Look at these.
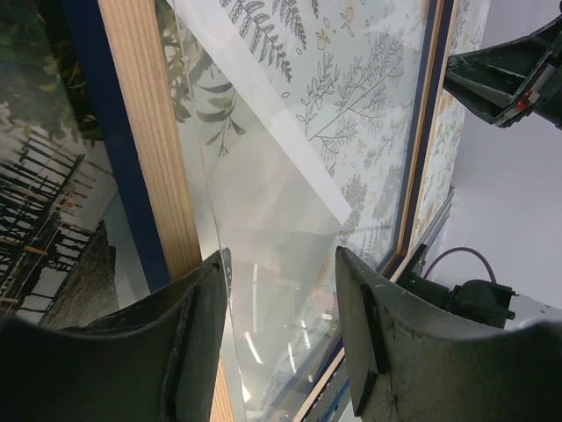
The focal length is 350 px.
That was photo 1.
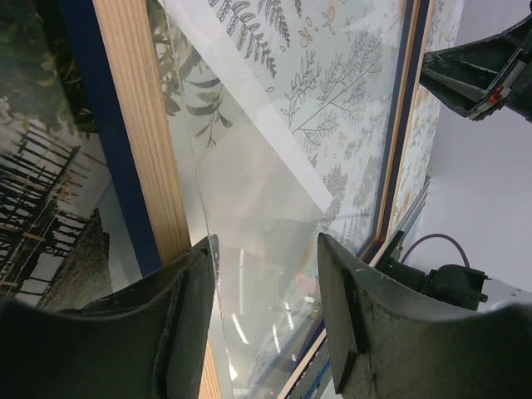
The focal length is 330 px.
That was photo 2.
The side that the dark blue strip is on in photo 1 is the left.
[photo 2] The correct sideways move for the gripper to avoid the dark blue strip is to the right.
